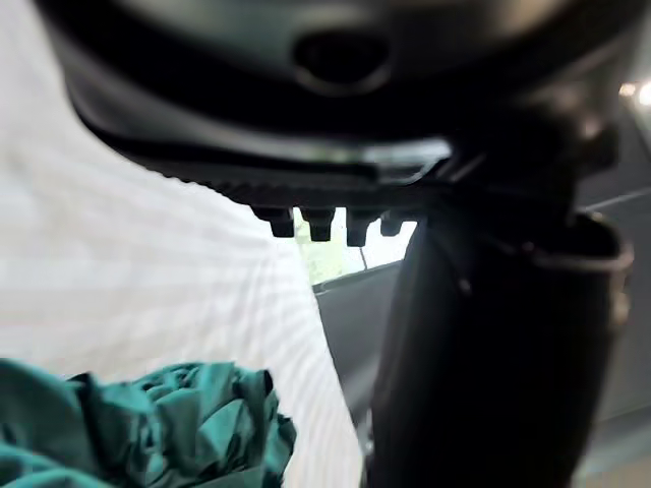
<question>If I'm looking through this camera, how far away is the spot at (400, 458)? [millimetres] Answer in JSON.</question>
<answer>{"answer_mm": 66}</answer>
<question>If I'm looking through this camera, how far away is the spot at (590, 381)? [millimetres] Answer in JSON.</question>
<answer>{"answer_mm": 44}</answer>
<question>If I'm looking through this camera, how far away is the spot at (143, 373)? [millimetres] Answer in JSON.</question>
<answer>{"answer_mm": 293}</answer>
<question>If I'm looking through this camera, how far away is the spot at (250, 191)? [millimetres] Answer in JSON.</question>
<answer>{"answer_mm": 72}</answer>
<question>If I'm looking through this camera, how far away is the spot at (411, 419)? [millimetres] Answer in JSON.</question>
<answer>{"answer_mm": 64}</answer>
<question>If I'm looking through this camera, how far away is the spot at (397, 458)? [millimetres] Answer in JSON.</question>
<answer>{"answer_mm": 67}</answer>
